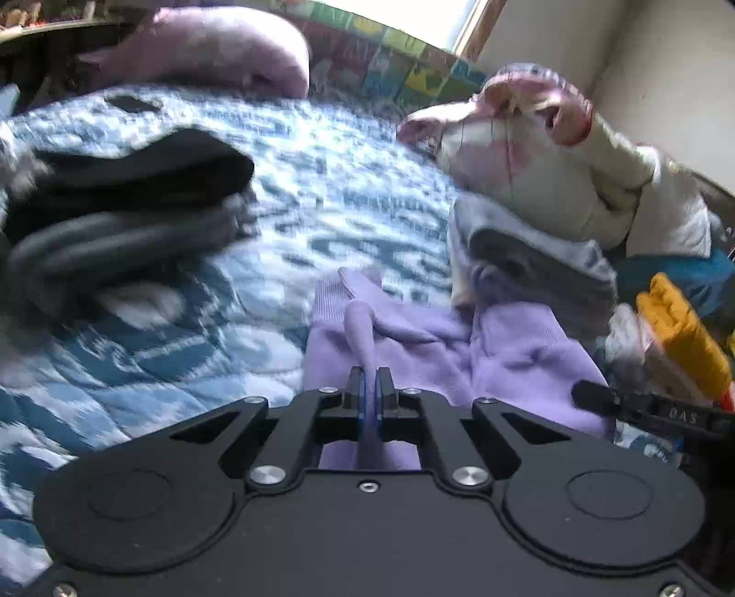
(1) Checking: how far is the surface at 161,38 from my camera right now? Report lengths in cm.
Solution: Roughly 66.2 centimetres.
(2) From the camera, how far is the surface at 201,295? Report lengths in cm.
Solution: Maybe 23.9 centimetres.
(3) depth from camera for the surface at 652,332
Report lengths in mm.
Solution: Around 376 millimetres.
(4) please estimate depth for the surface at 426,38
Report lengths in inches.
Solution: 49.7 inches, roughly.
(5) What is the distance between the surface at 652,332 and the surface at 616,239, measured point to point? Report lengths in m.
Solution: Close to 0.485 metres.
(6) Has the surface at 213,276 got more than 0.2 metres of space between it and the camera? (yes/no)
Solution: yes
